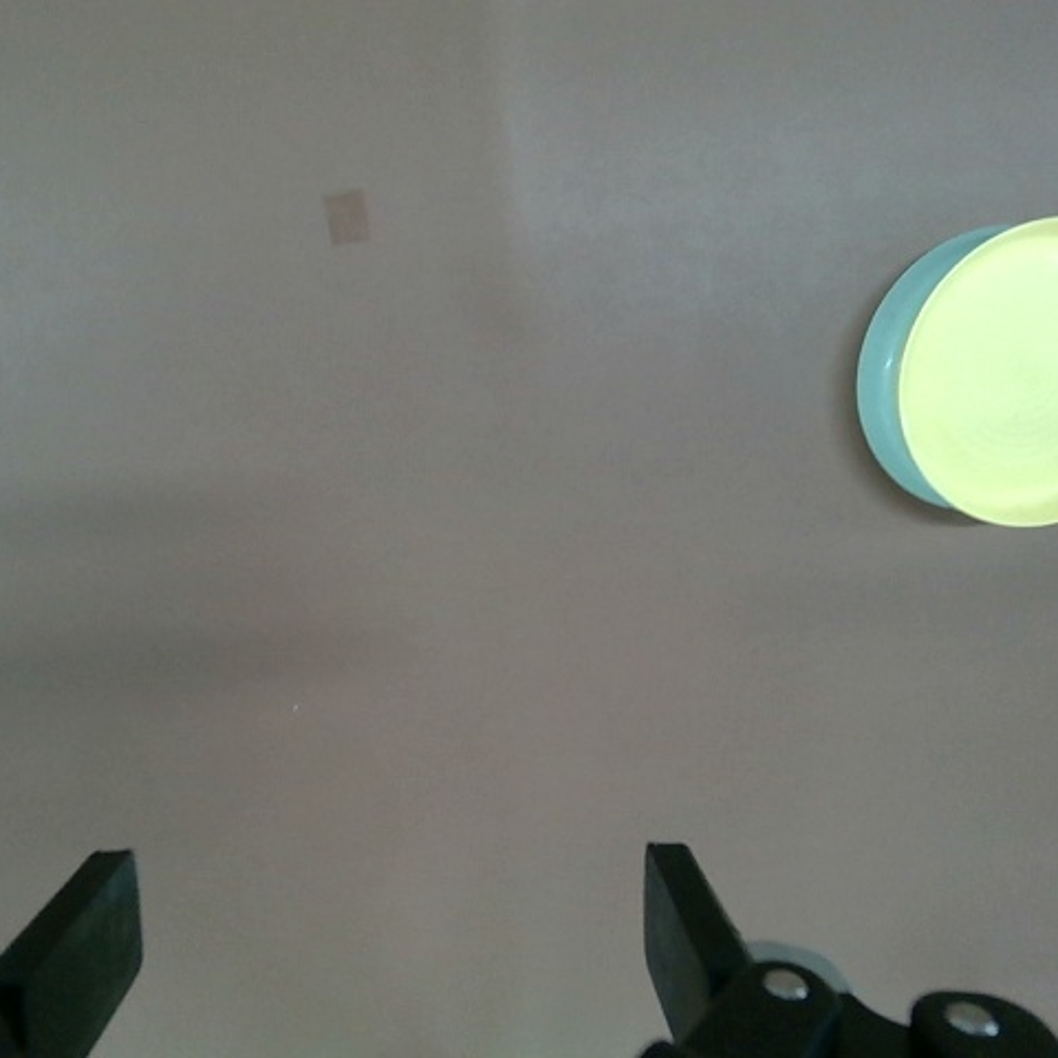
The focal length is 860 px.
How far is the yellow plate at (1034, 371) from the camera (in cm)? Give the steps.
True size ≈ 18.2 cm
Edges: (1022, 225), (1022, 525)
Size in the image = 525 − 225 = 300 px
Distance from the camera = focal length × true size ÷ size in the image = 860 × 18.2 ÷ 300 = 52.2 cm
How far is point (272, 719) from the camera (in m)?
0.58
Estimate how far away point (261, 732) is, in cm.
58.1
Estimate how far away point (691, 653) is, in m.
0.58
